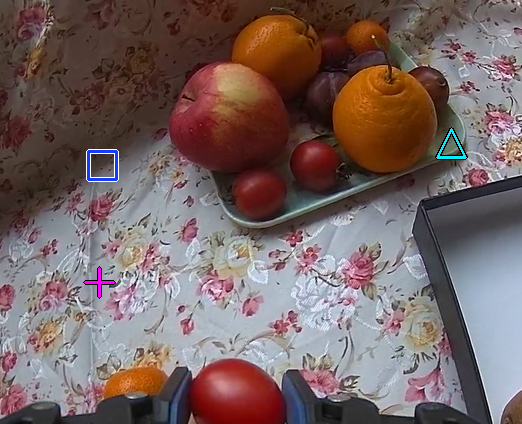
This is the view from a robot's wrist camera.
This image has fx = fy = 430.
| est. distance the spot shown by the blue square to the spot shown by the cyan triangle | 27.3 centimeters |
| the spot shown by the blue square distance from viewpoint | 33.9 centimeters |
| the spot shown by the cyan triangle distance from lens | 28.1 centimeters |
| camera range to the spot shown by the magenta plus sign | 28.1 centimeters |
